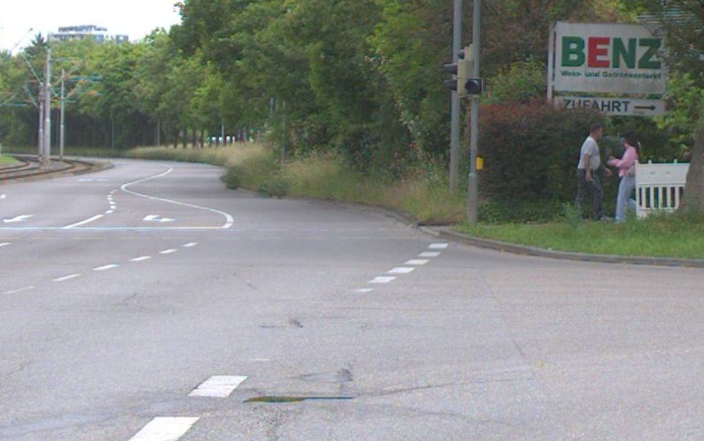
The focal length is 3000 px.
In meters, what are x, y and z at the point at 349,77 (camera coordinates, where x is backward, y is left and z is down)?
(-73.95, 0.05, -3.49)

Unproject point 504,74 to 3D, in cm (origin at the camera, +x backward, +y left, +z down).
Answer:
(-5032, -257, -245)

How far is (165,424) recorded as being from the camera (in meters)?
15.8

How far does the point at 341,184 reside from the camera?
76.9 m

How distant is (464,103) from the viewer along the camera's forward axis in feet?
190

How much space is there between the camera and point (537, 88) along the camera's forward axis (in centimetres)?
5440

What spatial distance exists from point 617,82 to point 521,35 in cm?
350

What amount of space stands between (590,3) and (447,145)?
10.1 metres

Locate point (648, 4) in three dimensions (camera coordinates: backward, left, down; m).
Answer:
(-52.19, -5.17, -3.74)

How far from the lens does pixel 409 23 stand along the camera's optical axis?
59.3m

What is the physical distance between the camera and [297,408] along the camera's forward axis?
56.2 ft

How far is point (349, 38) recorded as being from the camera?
71.2m

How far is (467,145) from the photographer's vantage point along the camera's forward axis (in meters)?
61.1

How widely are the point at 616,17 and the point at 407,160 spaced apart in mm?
15114

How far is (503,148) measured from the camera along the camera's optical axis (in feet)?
172

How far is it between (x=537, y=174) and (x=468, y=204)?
1.58 meters
